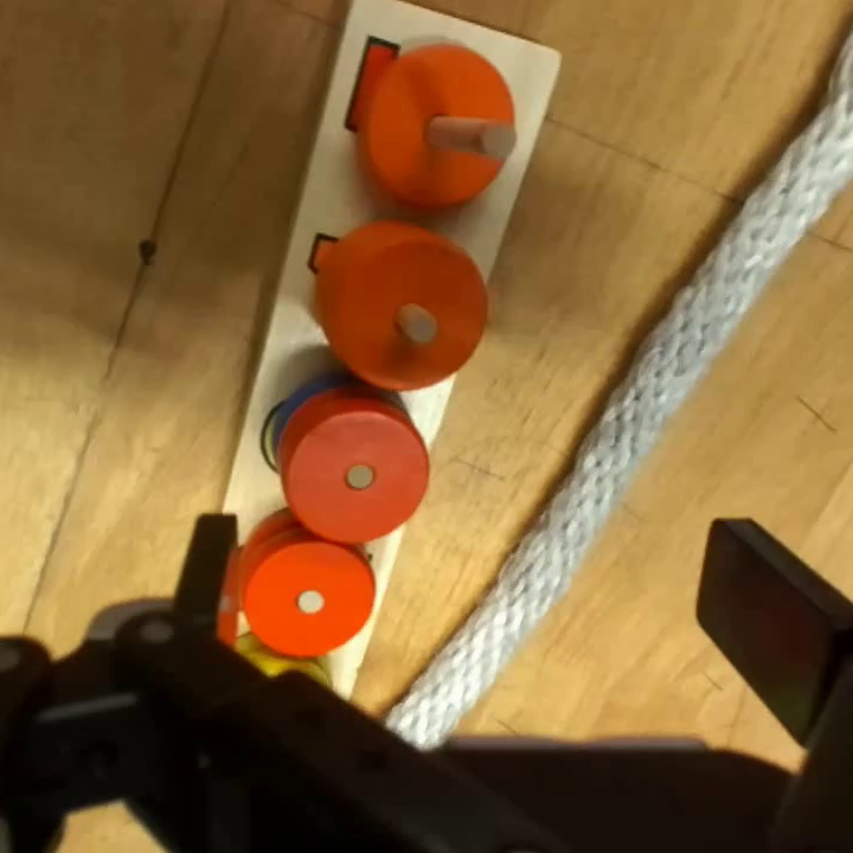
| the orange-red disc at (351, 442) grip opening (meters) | 0.037 |
